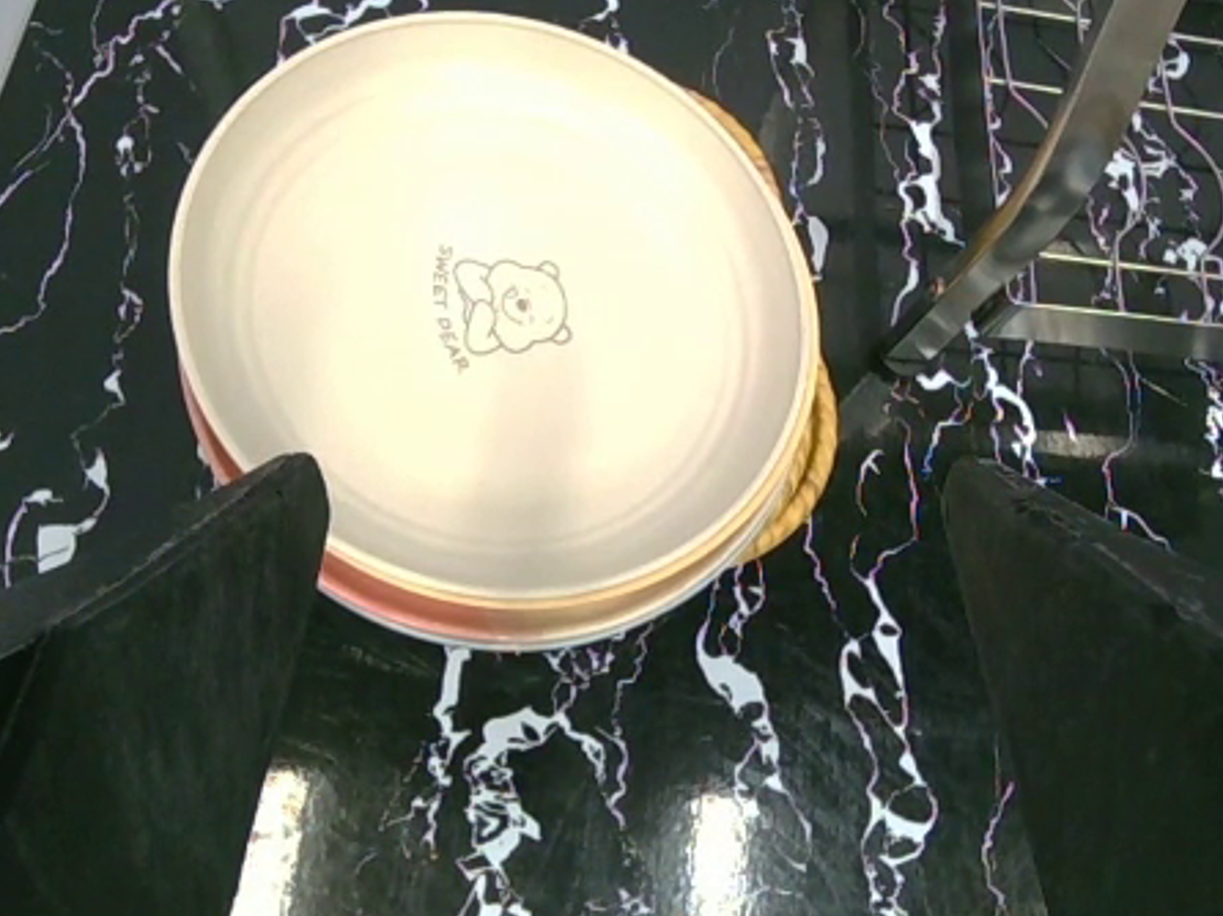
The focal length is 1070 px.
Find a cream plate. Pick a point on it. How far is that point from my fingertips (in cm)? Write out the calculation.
Where the fingertips would meet: pixel (642, 486), depth ≈ 14.9 cm
Cream plate: pixel (483, 275), depth ≈ 35.2 cm
Forward = object depth - fingertip depth = 35.2 - 14.9 = 20.3 cm
Right of the fingertips ≈ -5.5 cm
Down from the fingertips ≈ -4.3 cm
Distance = sqrt(forward^2 + right^2 + down^2) = sqrt(20.3^2 + (-5.5)^2 + (-4.3)^2) = 21.5 cm
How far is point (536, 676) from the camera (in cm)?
38.1
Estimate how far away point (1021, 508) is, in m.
0.12
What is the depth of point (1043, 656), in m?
0.12
